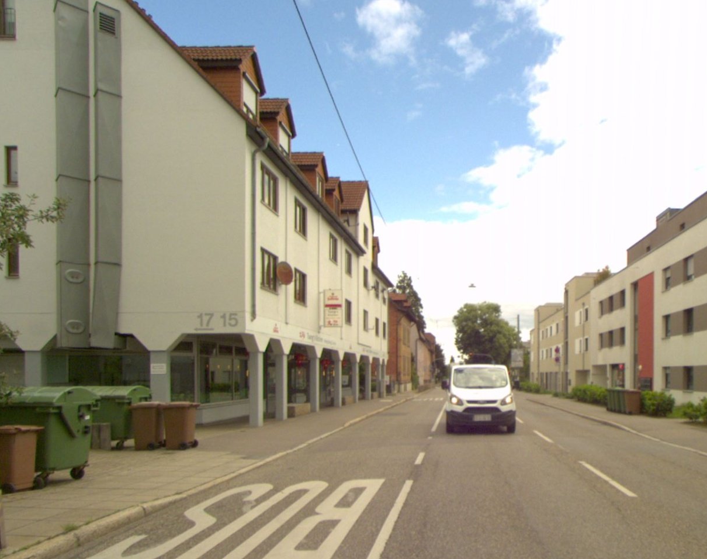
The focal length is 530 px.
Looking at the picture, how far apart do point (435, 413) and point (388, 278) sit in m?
18.3

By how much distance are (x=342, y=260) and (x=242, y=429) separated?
1295 cm

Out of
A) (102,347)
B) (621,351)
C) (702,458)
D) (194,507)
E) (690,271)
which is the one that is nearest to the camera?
(194,507)

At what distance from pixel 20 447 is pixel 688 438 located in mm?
14472

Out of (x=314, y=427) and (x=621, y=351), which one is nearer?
(x=314, y=427)

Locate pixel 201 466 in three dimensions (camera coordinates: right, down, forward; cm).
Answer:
(-287, 368, 1068)

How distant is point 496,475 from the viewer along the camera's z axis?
8.17m

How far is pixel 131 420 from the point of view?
1253 centimetres

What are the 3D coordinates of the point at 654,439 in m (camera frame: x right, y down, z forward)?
(8.42, 4.34, 13.07)

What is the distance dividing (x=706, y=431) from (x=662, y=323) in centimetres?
1737

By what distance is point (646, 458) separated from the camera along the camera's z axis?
32.3 feet

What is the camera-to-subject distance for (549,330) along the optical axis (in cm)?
6829

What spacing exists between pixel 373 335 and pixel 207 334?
2029 cm

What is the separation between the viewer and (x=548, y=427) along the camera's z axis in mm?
16287

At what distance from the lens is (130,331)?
17630 mm

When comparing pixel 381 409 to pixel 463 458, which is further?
pixel 381 409

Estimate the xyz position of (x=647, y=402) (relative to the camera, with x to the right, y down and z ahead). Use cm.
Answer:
(1169, 469, 1886)

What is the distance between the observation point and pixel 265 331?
719 inches

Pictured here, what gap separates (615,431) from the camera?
49.8ft

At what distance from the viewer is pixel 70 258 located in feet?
59.0

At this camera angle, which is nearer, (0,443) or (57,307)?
(0,443)

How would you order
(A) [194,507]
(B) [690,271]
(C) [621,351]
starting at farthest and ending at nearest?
1. (C) [621,351]
2. (B) [690,271]
3. (A) [194,507]

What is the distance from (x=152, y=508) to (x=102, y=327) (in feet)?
36.9
